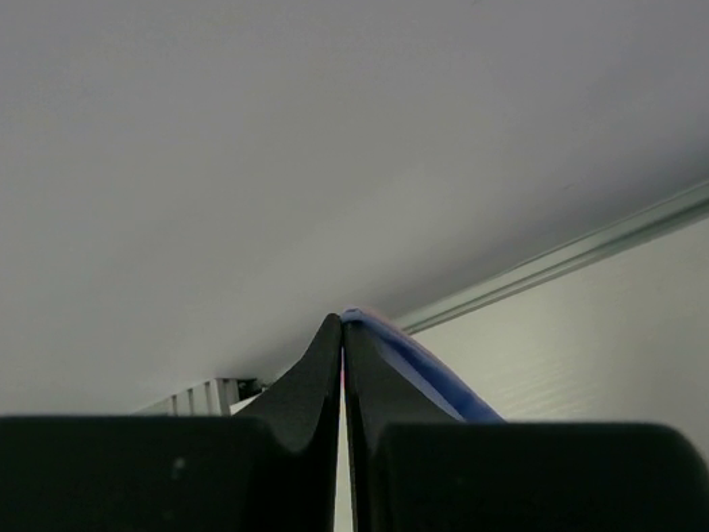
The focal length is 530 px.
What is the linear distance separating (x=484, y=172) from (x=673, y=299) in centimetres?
14.3

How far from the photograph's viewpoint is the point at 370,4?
0.165 meters

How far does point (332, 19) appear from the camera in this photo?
6.59 inches

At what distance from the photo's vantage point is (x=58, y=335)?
363mm

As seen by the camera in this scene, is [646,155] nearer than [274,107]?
No

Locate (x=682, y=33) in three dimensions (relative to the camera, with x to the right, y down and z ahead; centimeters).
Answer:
(13.0, -9.2, 20.8)

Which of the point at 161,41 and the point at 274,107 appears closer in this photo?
the point at 161,41

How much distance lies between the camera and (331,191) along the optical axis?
0.868 ft

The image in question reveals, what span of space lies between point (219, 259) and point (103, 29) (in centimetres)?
16.8

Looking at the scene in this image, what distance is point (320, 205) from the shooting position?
275 mm

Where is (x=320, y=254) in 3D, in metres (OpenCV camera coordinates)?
(-0.021, -0.007, 0.331)

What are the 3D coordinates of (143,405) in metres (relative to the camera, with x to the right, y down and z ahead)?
(-0.247, 0.164, 0.618)

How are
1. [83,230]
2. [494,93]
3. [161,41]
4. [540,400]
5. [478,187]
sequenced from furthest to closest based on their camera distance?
1. [540,400]
2. [478,187]
3. [83,230]
4. [494,93]
5. [161,41]

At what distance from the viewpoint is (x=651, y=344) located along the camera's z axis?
0.315 meters

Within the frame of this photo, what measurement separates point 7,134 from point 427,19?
0.492 ft

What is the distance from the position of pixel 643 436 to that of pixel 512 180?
27.2cm

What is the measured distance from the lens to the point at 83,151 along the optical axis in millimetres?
199

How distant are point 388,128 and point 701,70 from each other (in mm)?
143

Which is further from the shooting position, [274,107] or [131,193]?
[131,193]

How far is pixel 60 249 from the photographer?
0.259m

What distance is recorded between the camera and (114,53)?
16.1 cm

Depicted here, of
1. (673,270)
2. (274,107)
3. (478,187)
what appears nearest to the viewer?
(274,107)

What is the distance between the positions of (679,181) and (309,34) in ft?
0.875
